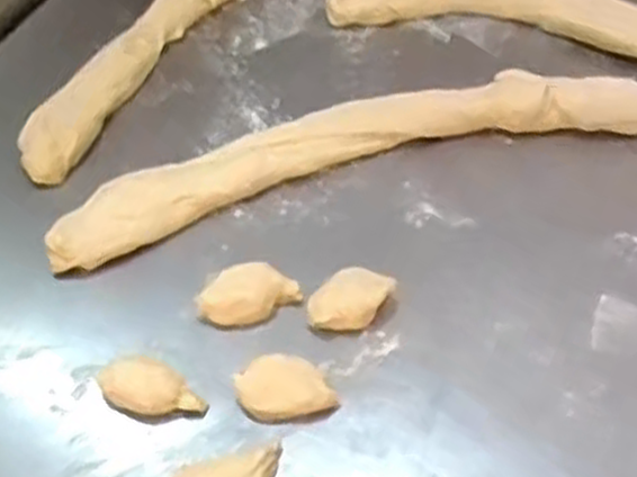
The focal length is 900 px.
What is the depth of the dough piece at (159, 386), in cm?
62.9
